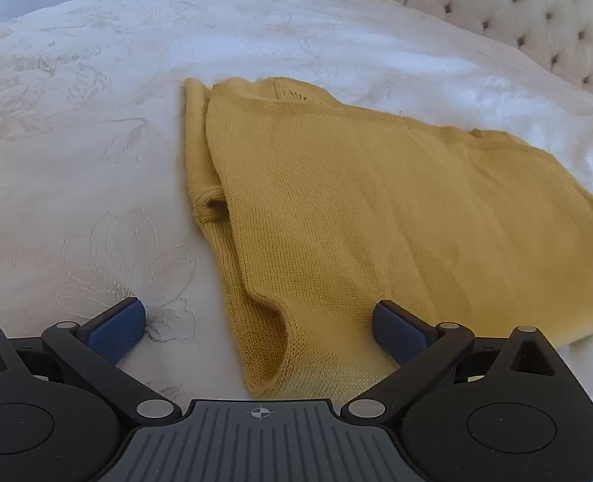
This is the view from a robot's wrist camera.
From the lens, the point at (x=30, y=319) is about 10.1 cm away.
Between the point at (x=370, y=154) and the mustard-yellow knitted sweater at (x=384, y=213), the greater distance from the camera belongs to the point at (x=370, y=154).
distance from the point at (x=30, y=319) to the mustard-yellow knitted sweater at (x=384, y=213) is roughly 17.8 cm
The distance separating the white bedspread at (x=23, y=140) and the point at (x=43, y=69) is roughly 12.6 cm.
